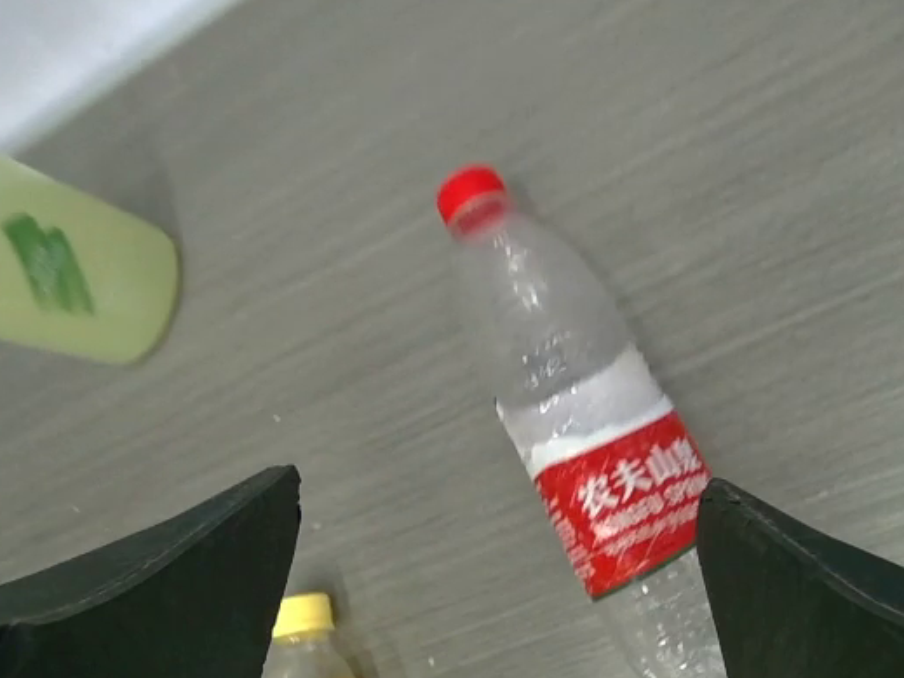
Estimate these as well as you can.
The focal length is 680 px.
Which half of the photo could be discarded by mistake without losing the label at [620, 502], right or left? Return JSON.
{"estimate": "left"}
Looking at the front of a transparency of this image, is the red cap at [474, 182] on the right or left of the label at [620, 502]? Return JSON.
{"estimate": "left"}
Measuring in pixels up from the bottom edge of the photo, is the red cap at [474, 182] at a greater height than the label at [620, 502]? Return JSON.
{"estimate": "yes"}
